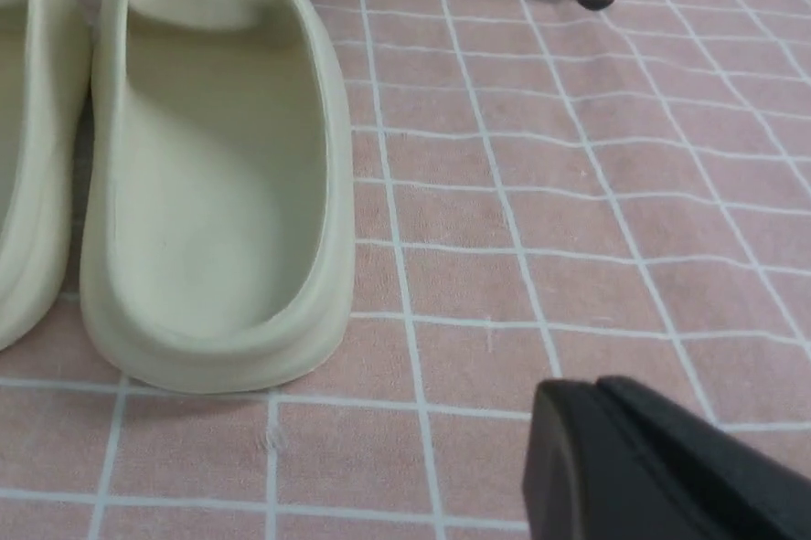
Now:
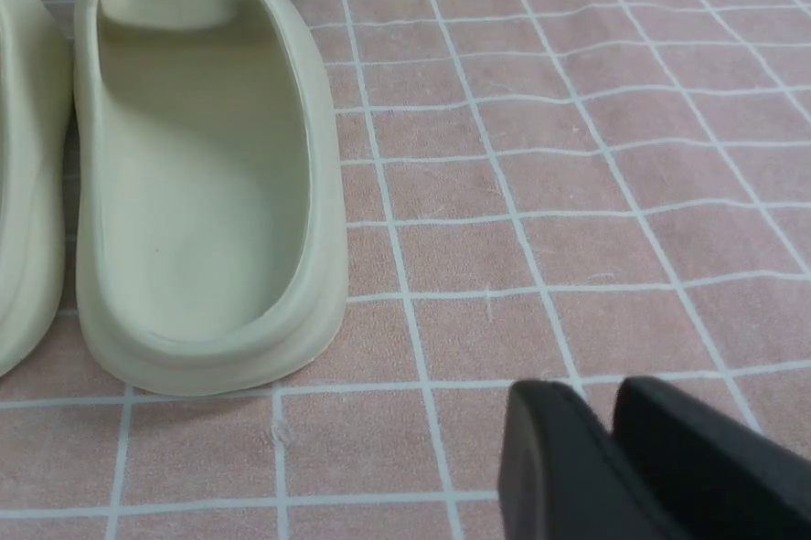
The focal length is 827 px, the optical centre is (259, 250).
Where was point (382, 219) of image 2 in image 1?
[389, 239]
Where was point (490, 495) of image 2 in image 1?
[482, 521]
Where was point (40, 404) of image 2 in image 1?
[33, 385]
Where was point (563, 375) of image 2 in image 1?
hidden
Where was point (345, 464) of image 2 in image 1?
[336, 477]
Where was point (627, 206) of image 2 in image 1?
[630, 254]
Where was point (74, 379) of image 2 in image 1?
[69, 364]
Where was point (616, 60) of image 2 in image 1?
[627, 111]
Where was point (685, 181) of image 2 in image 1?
[686, 235]
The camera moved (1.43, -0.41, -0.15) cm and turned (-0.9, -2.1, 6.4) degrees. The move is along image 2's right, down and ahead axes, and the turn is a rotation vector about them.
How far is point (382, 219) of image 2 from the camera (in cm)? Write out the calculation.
In image 1: (389, 239)
Lens distortion: small
With the camera's turn undone = (389, 239) rotated by (0.9, 2.1, -6.4) degrees = (417, 210)
Disparity in x = 417 − 382 = 35 px
Pixels from centre = 417 − 259 = 158 px
Depth = (focal length × move right − pixels from centre × move ahead) ÷ disparity = (827 × 1.43 − 158 × (-0.15)) ÷ 35 = (1182.61 − (-23.7)) ÷ 35 = 1206.31 ÷ 35 = 34.5 cm
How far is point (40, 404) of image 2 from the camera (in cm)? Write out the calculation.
In image 1: (33, 385)
Lens distortion: small
With the camera's turn undone = (33, 385) rotated by (0.9, 2.1, -6.4) degrees = (81, 393)
Disparity in x = 81 − 40 = 41 px
Pixels from centre = 81 − 259 = -178 px
Depth = (focal length × move right − pixels from centre × move ahead) ÷ disparity = (827 × 1.43 − (-178) × (-0.15)) ÷ 41 = (1182.61 − 26.7) ÷ 41 = 1155.91 ÷ 41 = 28.2 cm
